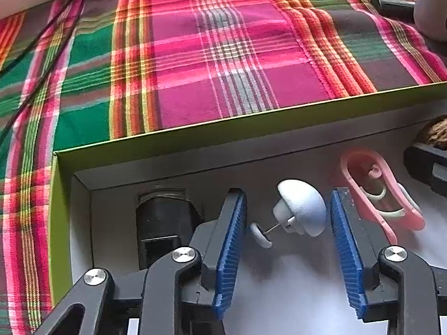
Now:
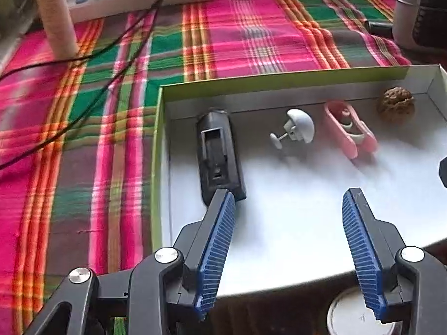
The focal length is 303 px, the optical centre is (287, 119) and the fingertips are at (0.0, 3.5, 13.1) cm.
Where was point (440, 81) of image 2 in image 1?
out of view
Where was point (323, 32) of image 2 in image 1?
[318, 14]
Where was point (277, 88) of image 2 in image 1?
[261, 134]
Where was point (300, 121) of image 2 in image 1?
[302, 211]
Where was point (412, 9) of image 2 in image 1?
out of view
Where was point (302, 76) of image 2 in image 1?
[300, 113]
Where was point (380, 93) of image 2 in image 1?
[417, 124]
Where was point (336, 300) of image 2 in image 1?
out of view
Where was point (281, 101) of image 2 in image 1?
[268, 149]
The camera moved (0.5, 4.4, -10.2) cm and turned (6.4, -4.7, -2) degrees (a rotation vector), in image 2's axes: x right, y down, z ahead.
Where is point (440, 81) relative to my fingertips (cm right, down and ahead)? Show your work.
Same point in image 1: out of view, so can't triangulate
Estimated depth ≈ 25.4 cm
Right of the camera ≈ 14.2 cm
Down from the camera ≈ -3.6 cm
From the fingertips = (right, down, depth) - fingertips = (14.2, -3.6, 25.4) - (0.0, 3.5, 13.1) = (14.2, -7.1, 12.3) cm
Between the fingers? no
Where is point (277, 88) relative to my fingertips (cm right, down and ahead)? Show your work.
Same point in image 1: (261, 134)
Lens distortion: small
Corrected for the turn = (261, 134) rotated by (-6.4, 4.7, 2) degrees = (285, 168)
Parallax in y = 168 - 88 = 80 px
Pixels from centre = 168 - 119 = 49 px
Depth = (focal length * move down - pixels from centre * move ahead) / parallax = (303 * 4.4 - 49 * (-10.2)) / 80 = (1333.2 - (-499.8)) / 80 = 1833 / 80 = 22.9 cm
Right of the camera = (x - centre x) * depth / focal length = (277 - 287) * 22.9 / 303 = -0.8 cm
Down from the camera = (y - centre y) * depth / focal length = (88 - 119) * 22.9 / 303 = -2.3 cm
From the fingertips = (right, down, depth) - fingertips = (-0.8, -2.3, 22.9) - (0.0, 3.5, 13.1) = (-0.8, -5.8, 9.8) cm
Between the fingers? no
